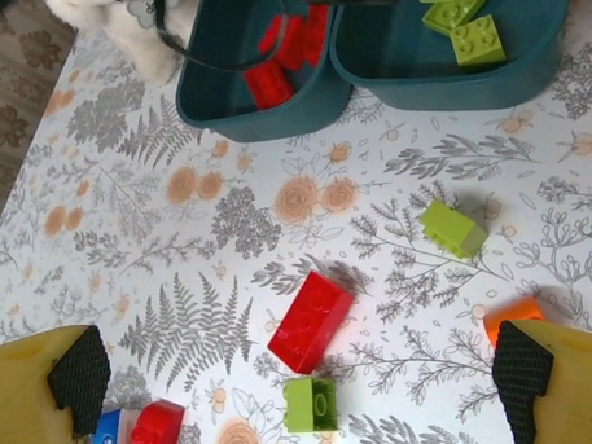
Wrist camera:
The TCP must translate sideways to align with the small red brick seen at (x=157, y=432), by 107 mm left.
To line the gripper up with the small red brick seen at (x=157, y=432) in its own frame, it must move 290 mm down.
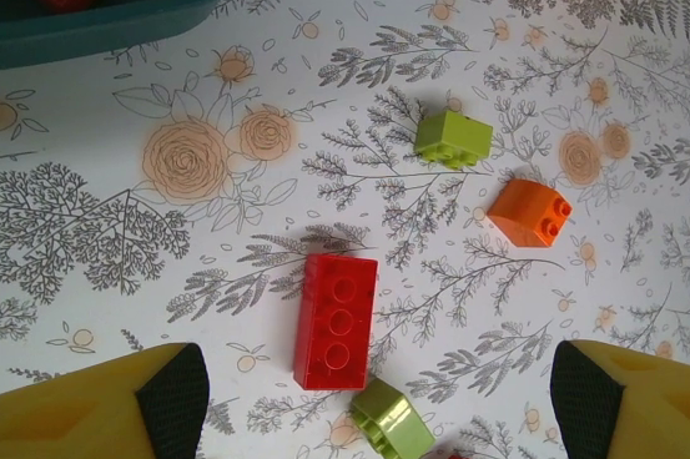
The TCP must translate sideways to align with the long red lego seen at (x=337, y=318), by 18 mm left.
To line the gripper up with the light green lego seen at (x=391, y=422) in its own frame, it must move 131 mm down.
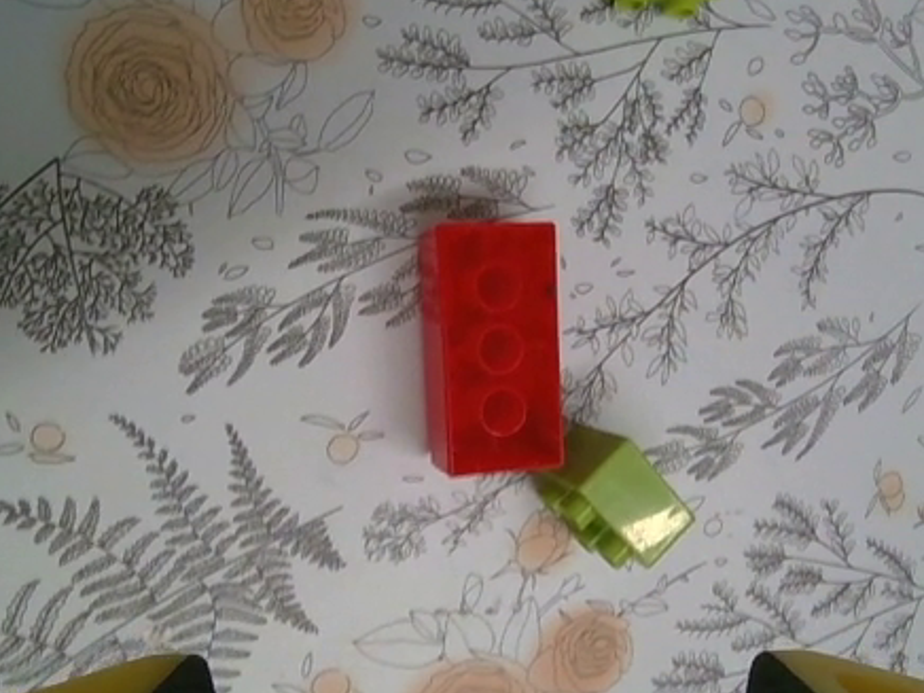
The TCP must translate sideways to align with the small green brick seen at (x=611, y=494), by 35 mm right.
